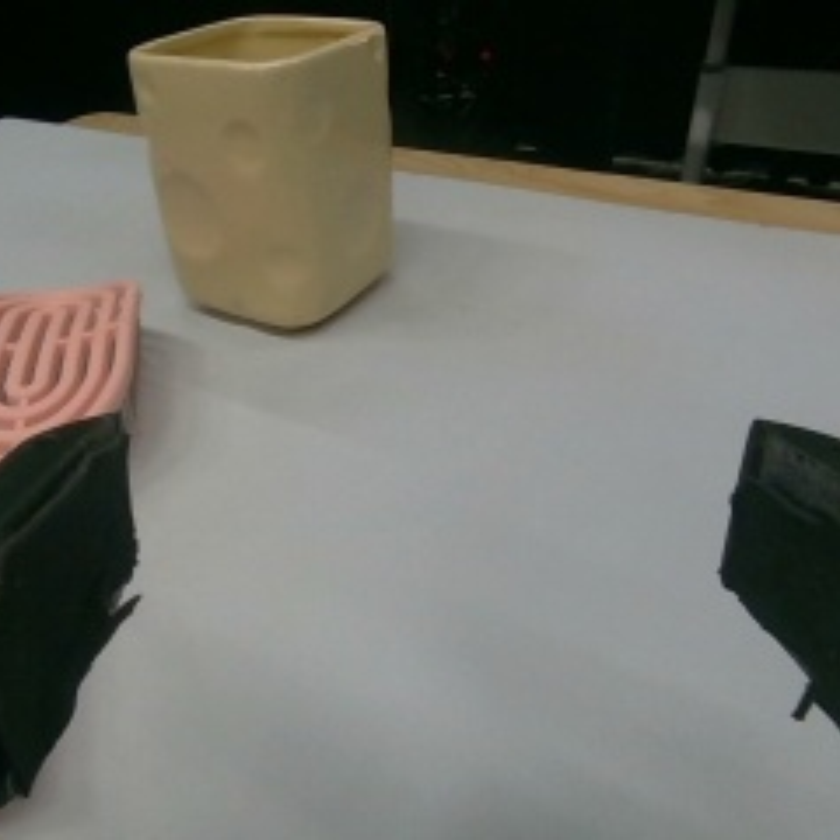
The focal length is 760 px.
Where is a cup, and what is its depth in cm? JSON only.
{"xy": [257, 89], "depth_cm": 26.3}
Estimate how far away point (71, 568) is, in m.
0.080
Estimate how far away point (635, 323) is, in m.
0.317
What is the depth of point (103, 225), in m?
0.444
